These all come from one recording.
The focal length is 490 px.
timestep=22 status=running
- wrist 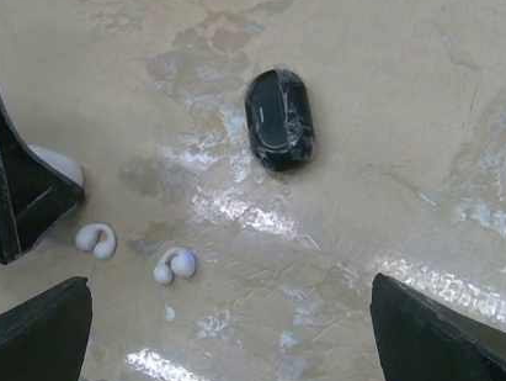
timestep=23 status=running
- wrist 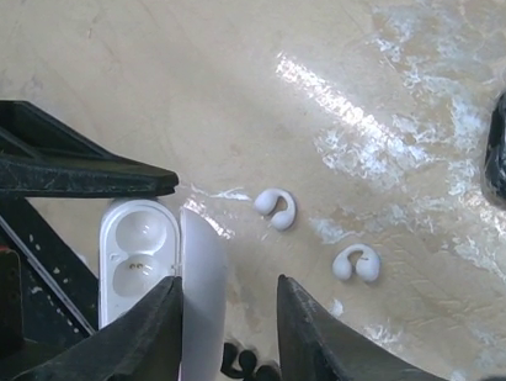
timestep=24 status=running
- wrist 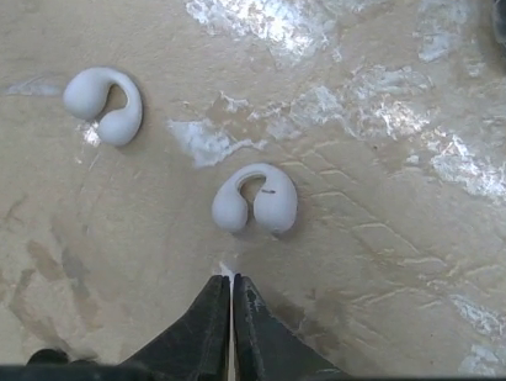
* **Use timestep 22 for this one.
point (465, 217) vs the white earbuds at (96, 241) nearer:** point (465, 217)
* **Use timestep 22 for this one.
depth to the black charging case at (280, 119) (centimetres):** 29
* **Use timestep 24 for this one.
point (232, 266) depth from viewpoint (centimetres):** 16
